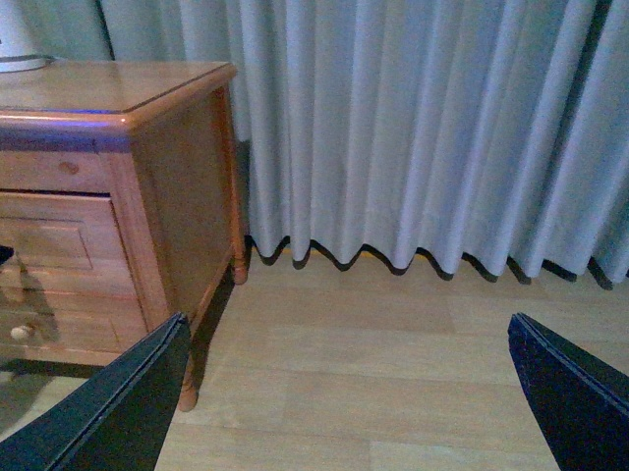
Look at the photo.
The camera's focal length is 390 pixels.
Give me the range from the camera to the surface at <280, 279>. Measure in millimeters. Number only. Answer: 1000
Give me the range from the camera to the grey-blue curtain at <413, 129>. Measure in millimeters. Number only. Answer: 834
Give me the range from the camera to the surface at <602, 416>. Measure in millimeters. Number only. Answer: 72
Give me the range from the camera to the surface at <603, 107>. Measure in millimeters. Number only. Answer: 760
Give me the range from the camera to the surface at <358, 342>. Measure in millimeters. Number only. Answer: 817
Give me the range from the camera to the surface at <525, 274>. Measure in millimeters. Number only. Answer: 969
